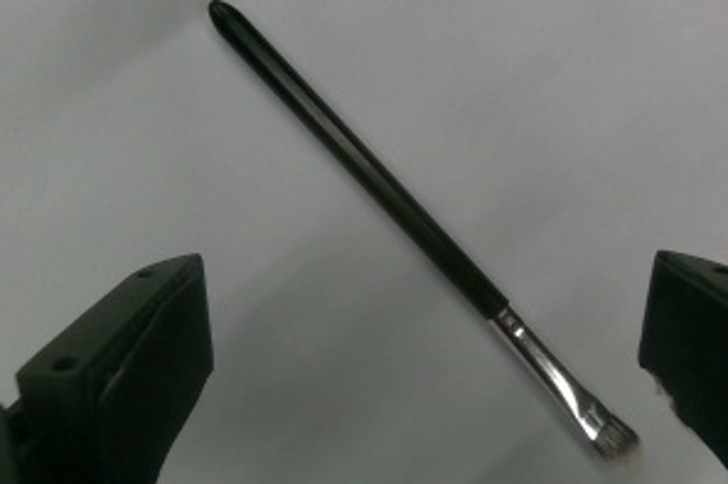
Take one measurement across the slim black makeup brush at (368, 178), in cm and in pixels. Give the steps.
Actual size ≈ 15.6 cm
Edge pixels: (209, 7), (623, 451)
Apparent size = √((623 - 209)² + (451 - 7)²) = 607 px
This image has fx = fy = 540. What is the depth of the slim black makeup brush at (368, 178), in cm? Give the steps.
Depth = focal length · actual size / apparent size = 540 · 15.6 / 607 = 13.9 cm
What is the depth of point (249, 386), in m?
0.133
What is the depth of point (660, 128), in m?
0.142
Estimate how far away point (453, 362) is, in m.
0.137
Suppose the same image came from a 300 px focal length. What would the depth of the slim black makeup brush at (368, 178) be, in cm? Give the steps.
Depth = focal length · actual size / apparent size = 300 · 15.6 / 607 = 7.7 cm
